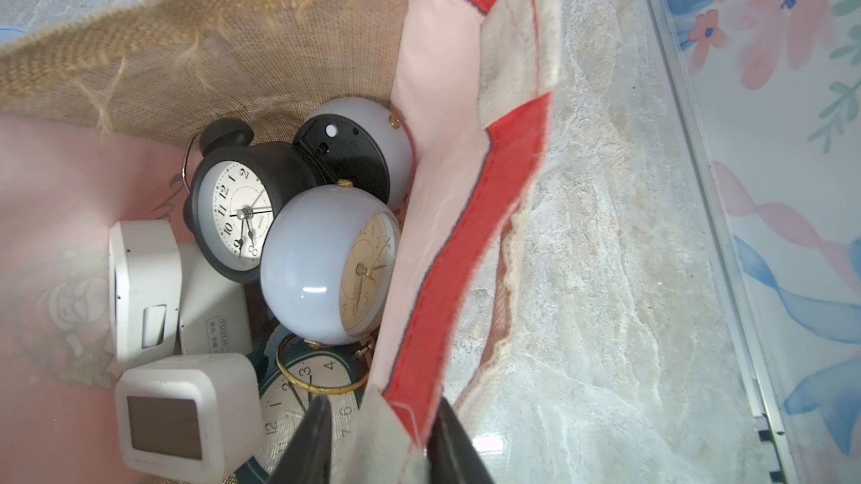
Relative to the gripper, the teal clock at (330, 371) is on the left.
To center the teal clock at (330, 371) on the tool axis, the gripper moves 3.8 cm to the left and 8.6 cm down.
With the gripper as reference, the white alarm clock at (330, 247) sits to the left.
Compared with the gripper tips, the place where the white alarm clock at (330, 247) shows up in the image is higher.
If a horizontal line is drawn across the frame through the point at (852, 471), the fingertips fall above it.
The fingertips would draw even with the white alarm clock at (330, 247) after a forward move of 9.7 cm.
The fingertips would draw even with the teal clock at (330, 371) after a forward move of 8.8 cm.
